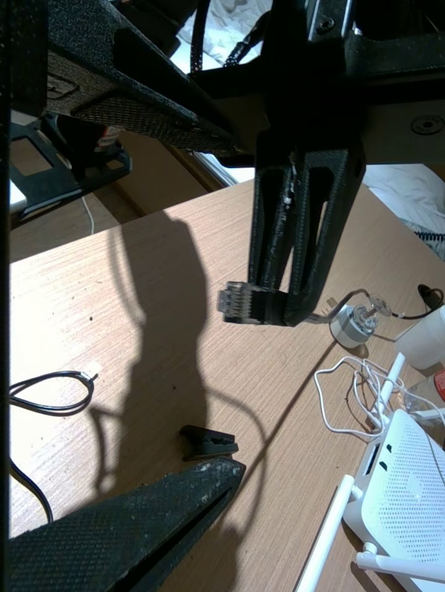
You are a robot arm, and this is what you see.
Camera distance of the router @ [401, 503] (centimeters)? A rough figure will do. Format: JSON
{"answer_cm": 46}

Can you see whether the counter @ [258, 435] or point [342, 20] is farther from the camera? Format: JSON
{"answer": "counter @ [258, 435]"}

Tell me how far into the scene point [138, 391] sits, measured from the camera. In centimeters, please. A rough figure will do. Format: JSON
{"answer_cm": 41}

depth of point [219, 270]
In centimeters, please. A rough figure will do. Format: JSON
{"answer_cm": 58}

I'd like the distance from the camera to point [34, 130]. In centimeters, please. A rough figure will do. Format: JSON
{"answer_cm": 56}

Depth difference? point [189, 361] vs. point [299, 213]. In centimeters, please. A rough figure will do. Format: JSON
{"answer_cm": 31}

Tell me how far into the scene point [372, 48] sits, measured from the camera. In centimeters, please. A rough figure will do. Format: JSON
{"answer_cm": 14}

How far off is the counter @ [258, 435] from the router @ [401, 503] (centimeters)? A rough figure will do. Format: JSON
{"answer_cm": 18}

